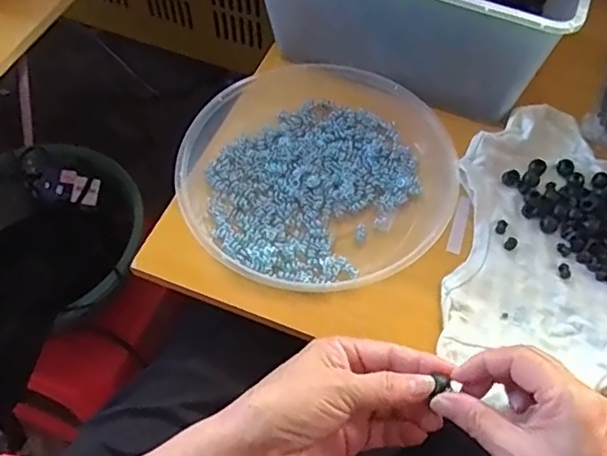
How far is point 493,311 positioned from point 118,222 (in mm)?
410

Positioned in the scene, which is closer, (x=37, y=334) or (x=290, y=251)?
(x=290, y=251)

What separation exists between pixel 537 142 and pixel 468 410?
0.309m

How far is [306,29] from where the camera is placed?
607mm

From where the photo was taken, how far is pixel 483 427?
32.7 cm

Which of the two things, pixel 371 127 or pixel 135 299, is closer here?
pixel 371 127

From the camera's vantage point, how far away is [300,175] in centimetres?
53.0

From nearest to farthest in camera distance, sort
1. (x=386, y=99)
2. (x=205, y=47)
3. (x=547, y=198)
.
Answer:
(x=547, y=198)
(x=386, y=99)
(x=205, y=47)

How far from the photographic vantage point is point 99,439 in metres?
0.458

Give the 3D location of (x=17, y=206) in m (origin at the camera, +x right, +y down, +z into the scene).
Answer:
(-0.346, -0.026, 0.735)

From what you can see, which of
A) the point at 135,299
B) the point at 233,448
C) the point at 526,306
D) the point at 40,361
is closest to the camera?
the point at 233,448

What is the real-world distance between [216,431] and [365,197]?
25.3 cm

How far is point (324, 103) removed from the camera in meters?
0.575

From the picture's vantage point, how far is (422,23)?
0.545 m

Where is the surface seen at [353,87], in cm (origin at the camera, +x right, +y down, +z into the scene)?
(5.0, -13.7, 57.7)

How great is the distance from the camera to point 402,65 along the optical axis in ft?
1.943

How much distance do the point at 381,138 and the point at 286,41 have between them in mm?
157

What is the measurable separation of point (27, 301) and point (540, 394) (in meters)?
0.508

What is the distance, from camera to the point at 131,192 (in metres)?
0.665

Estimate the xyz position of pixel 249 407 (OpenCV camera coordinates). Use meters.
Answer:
(-0.031, 0.103, 0.342)

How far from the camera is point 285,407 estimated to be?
1.106ft

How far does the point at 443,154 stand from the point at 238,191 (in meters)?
0.184

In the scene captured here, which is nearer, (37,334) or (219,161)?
(219,161)
